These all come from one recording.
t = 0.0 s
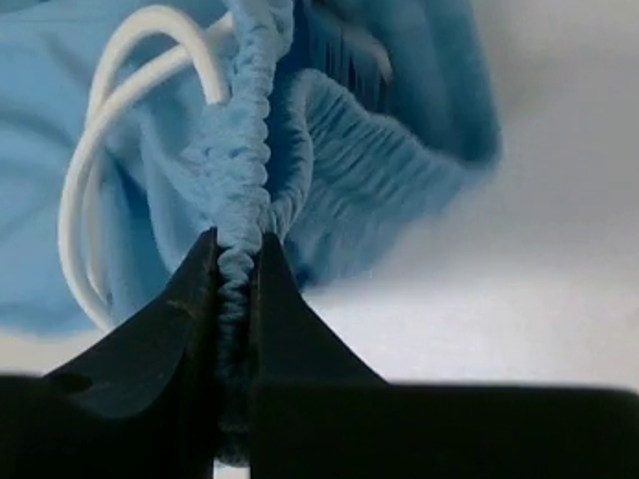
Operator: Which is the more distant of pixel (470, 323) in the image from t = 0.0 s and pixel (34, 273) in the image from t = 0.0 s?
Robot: Farther: pixel (34, 273) in the image from t = 0.0 s
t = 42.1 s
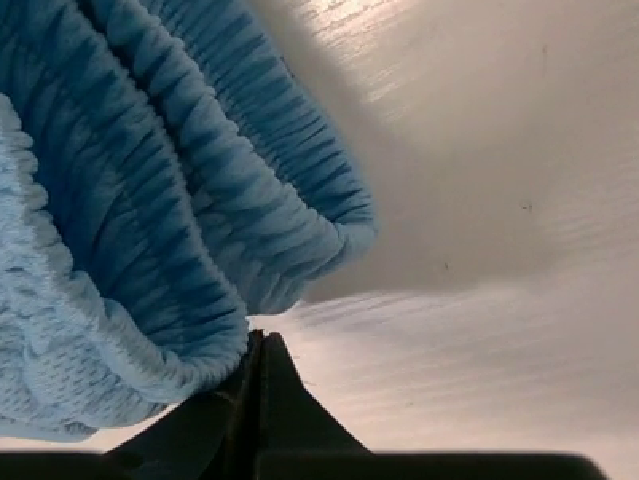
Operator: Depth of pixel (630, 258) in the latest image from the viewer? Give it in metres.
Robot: I'd say 0.130 meters.
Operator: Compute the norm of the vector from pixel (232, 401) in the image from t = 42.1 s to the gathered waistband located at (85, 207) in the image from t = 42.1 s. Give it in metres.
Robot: I'd say 0.054 meters.
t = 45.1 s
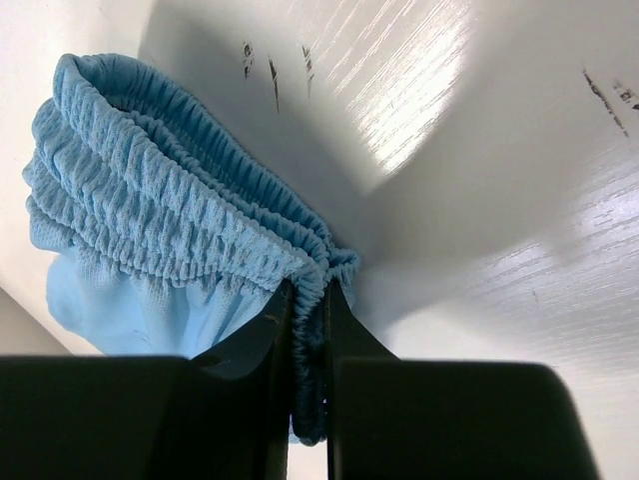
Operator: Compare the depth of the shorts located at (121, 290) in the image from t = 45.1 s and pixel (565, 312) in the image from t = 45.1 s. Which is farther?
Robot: Looks like the shorts located at (121, 290) in the image from t = 45.1 s.
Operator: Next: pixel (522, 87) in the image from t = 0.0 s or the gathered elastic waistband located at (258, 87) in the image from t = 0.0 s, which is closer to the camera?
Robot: The gathered elastic waistband located at (258, 87) in the image from t = 0.0 s, I think.
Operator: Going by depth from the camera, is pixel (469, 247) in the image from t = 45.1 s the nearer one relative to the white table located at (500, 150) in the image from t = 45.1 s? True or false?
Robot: False
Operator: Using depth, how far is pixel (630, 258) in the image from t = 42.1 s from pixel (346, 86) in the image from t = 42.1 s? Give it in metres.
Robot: They're about 0.067 meters apart.
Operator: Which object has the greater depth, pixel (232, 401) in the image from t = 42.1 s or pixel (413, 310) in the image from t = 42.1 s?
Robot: The farther one is pixel (413, 310) in the image from t = 42.1 s.
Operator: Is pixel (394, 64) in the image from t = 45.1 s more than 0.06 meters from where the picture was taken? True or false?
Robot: True
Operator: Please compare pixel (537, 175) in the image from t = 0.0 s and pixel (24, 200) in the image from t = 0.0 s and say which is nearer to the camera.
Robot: It's pixel (537, 175) in the image from t = 0.0 s.
